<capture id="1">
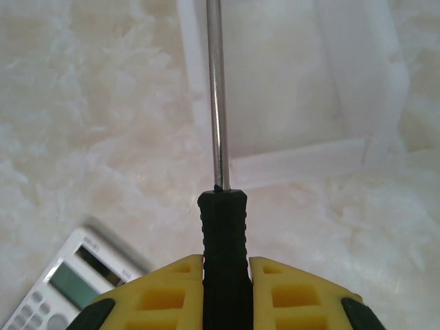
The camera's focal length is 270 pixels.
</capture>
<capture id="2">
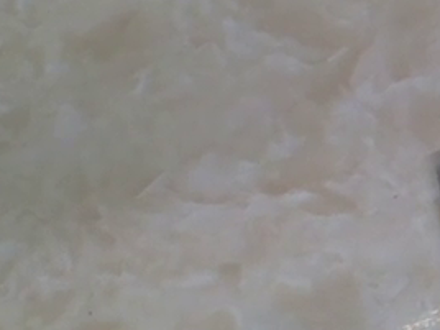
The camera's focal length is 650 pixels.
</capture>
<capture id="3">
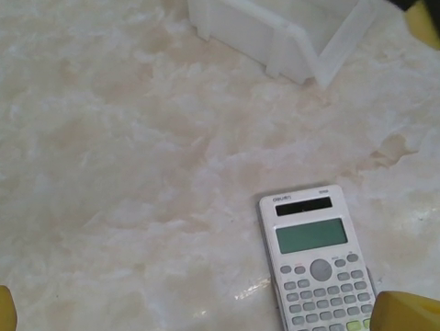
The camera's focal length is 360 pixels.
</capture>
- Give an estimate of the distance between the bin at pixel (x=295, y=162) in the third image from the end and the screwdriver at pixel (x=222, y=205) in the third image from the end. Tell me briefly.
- Close to 11.4 cm.
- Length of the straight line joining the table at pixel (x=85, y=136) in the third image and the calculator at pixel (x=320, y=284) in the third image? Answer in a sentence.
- I get 27.0 cm.
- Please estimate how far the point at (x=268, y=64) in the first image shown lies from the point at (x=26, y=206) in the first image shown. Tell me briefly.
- 25.6 cm or so.
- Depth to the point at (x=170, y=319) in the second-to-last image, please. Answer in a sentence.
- Its depth is about 35.2 cm.
